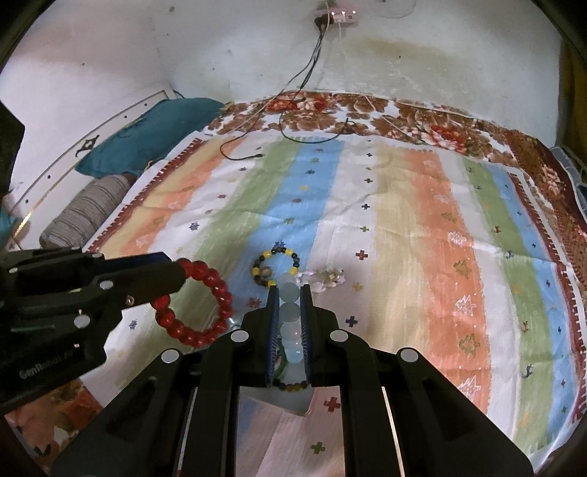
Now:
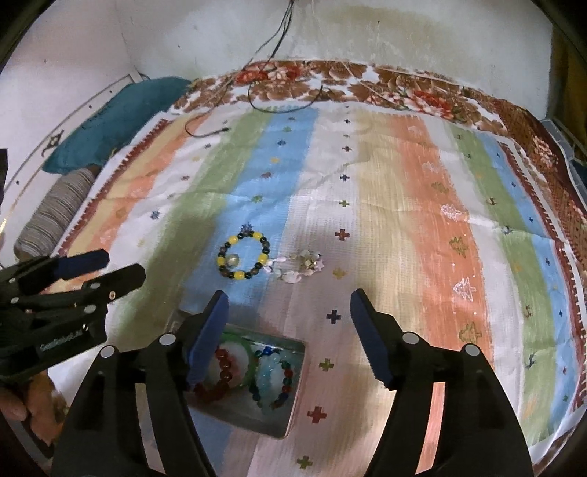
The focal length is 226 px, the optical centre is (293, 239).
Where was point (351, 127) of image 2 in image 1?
[372, 161]
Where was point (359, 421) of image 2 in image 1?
hidden
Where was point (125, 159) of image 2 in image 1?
[160, 171]
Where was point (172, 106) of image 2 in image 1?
[206, 127]
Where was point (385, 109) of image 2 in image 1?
[404, 143]
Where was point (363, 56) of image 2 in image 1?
[385, 90]
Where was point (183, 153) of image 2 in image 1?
[219, 174]
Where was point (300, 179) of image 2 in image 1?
[327, 206]
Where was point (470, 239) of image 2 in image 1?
[473, 262]
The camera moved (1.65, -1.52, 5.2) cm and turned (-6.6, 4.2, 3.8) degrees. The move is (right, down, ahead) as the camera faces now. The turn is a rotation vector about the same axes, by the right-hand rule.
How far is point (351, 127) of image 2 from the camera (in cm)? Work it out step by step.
Match in image 1: (372, 161)
Lens distortion: too large to triangulate
Depth by eye ≈ 47.1 cm
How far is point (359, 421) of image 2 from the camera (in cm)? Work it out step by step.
Match in image 1: hidden, so can't triangulate
Depth by eye ≈ 16.5 cm
